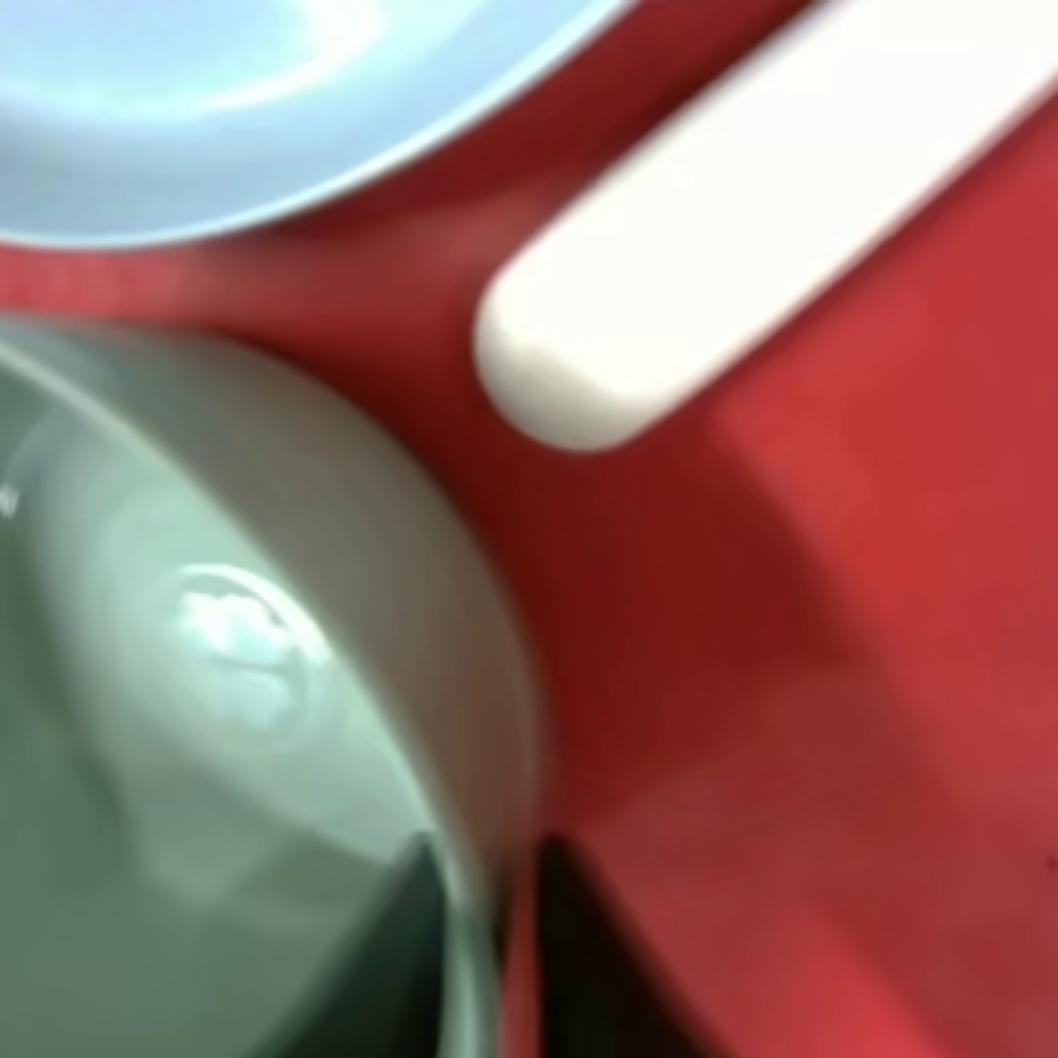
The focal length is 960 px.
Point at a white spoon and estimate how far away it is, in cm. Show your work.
Location: (727, 221)
Edge pixels: (725, 80), (865, 250)
Size in the image = √((865 − 725)² + (250 − 80)²) = 220 px
Physical size ≈ 2.1 cm
Distance from the camera = focal length × physical size ÷ size in the image = 960 × 2.1 ÷ 220 = 9.2 cm
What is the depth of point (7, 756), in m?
0.146
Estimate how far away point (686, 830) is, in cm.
12.6
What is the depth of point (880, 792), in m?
0.114
